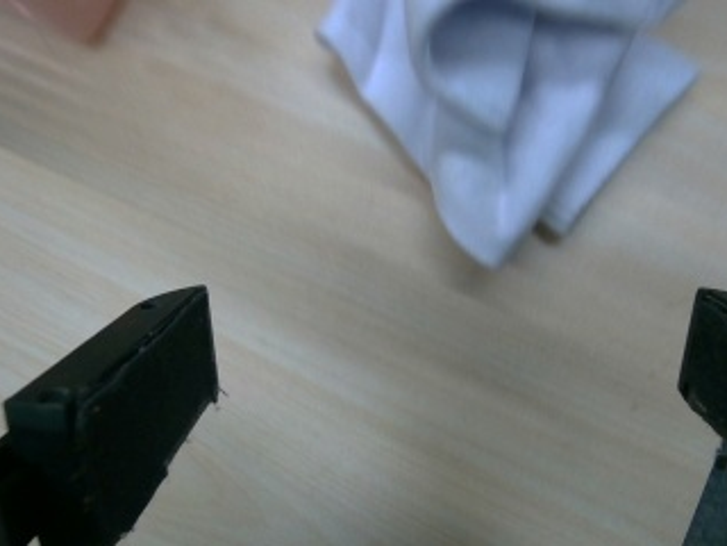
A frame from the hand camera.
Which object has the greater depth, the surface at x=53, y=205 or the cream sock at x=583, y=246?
No cream sock in this image
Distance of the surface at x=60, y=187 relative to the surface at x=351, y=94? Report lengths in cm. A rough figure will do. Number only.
11
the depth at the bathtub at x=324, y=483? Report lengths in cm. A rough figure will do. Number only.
Not in this picture
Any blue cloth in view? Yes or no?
Yes
